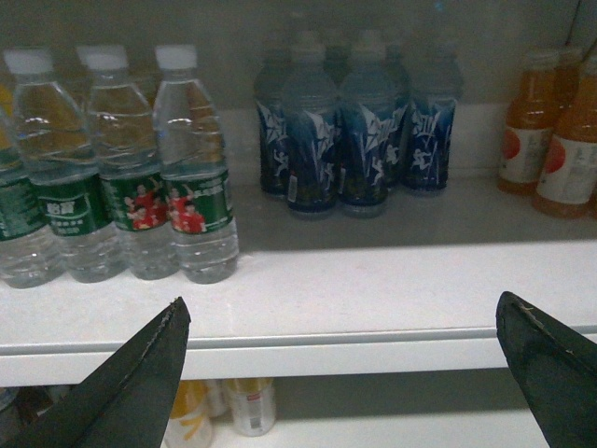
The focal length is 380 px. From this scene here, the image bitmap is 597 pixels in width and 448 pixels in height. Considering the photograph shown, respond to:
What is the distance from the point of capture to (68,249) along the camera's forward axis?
37.0 centimetres

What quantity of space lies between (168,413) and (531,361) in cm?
8.6

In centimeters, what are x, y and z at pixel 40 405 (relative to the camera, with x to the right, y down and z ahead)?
(-39.0, 24.9, 54.8)

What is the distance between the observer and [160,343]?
8.1 cm

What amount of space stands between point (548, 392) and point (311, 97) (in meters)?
0.407

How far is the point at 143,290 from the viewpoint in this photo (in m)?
0.383

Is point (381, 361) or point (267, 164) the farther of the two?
point (267, 164)

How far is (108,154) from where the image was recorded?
1.077 feet

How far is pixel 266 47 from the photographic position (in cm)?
48.0

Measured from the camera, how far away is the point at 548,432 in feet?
0.275

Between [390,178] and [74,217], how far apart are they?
0.399 meters

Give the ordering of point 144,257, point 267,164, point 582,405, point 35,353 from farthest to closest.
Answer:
point 267,164 > point 144,257 > point 35,353 > point 582,405

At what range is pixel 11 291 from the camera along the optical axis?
0.385 m

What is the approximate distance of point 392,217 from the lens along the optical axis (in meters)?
0.510

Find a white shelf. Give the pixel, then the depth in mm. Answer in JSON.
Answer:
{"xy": [373, 299], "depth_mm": 365}

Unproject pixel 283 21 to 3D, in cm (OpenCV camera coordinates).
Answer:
(-3.2, -28.5, 49.7)

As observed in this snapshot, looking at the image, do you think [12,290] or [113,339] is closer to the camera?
[113,339]

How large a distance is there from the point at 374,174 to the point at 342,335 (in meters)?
0.233
